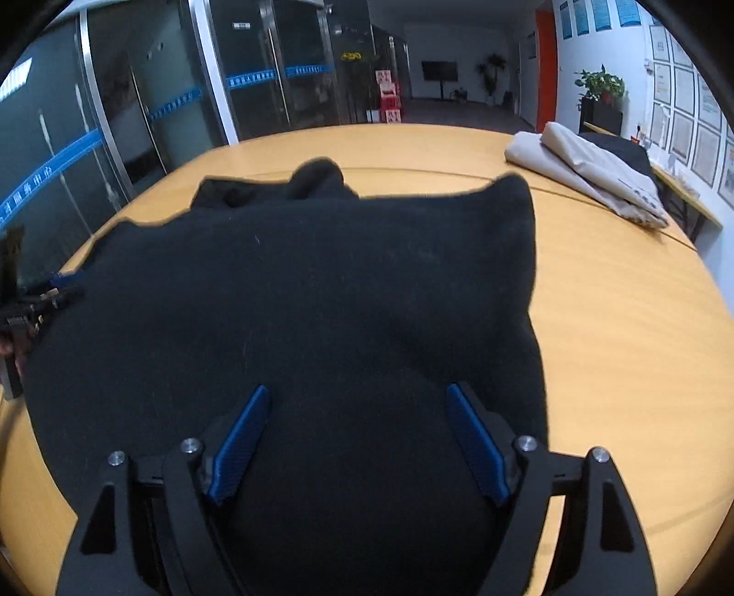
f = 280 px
The distance between the lens and the surface at (461, 87) is 452 cm.
The 3D distance between the surface at (411, 158) and the surface at (576, 291) comes to 34 cm.
Measured from the camera, the surface at (236, 312) sits behind the surface at (468, 400) by 5 cm.
The Euclidean distance from the surface at (215, 143) to the surface at (461, 87) measures 580 cm.
